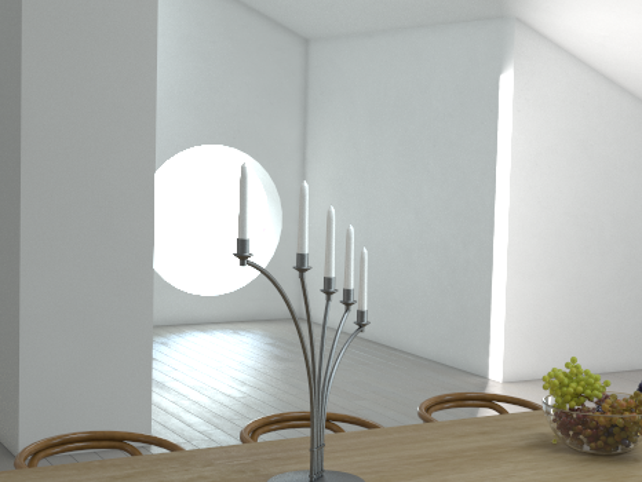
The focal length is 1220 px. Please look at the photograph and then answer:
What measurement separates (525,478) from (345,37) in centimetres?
786

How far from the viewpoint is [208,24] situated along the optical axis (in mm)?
11047

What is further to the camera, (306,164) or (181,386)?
(306,164)

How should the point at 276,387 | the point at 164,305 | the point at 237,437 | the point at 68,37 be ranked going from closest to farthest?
the point at 68,37
the point at 237,437
the point at 276,387
the point at 164,305

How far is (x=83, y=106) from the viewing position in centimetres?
655

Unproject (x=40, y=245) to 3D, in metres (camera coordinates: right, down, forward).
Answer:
(-1.44, 0.02, 6.52)

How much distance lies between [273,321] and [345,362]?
213 cm

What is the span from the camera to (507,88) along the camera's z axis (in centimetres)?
859

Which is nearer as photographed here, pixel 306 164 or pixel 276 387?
pixel 276 387

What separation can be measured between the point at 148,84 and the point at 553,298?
362 centimetres

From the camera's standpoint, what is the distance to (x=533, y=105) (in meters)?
8.63

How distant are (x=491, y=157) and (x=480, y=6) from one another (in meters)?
1.09

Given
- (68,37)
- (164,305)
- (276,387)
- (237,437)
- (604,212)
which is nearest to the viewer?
(68,37)

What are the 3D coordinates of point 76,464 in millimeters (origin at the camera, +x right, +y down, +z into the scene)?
(-670, 619, 3485)

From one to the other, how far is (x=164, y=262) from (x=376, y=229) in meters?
6.56

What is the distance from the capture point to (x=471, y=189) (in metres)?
9.03

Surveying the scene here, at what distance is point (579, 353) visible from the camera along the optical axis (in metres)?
9.01

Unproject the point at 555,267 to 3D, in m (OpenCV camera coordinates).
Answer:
(1.72, 0.20, 8.85)

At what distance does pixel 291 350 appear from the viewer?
9.92 m

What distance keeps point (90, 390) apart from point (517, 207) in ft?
11.2

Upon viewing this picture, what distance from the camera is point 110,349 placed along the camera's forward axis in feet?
22.1

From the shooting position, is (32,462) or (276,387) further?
(276,387)

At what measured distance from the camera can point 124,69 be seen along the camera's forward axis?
6632 millimetres
